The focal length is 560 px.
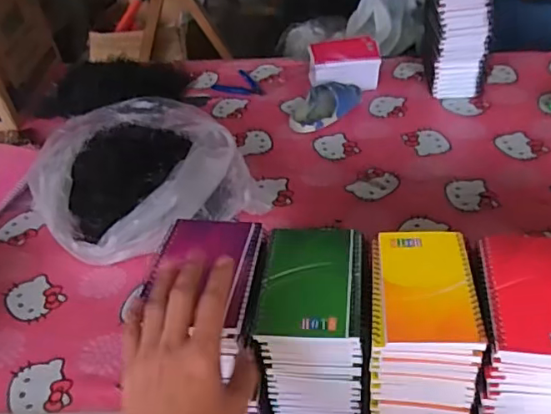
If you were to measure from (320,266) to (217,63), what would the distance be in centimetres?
93.9

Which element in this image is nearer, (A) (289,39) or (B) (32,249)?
(B) (32,249)

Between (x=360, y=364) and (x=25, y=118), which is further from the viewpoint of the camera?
(x=25, y=118)

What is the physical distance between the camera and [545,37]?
72.14 inches

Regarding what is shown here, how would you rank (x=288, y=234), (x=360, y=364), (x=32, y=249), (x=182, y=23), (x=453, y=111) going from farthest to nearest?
(x=182, y=23) > (x=453, y=111) > (x=32, y=249) > (x=288, y=234) > (x=360, y=364)

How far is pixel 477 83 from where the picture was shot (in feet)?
3.570

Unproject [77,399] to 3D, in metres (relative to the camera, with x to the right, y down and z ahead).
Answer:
(-0.236, 0.230, 0.677)

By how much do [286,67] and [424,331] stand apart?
0.939m

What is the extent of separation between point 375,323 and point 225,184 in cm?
46.2

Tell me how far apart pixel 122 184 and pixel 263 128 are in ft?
1.106

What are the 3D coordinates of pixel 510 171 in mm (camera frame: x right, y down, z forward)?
(390, -59, 911)

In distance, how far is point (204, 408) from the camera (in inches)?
14.82

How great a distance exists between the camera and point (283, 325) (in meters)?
0.472

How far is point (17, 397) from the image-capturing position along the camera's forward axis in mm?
684

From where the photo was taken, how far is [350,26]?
2.451m

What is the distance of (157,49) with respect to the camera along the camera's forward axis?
2.650 metres

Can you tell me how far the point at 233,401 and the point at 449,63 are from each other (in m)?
0.862

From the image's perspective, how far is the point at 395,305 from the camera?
0.486m

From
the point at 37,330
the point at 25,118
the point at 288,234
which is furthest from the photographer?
the point at 25,118

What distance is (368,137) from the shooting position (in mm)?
1036

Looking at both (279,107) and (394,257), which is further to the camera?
(279,107)

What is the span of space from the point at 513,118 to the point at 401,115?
0.683 feet

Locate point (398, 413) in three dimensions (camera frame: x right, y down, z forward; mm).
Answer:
(115, 194, 519)
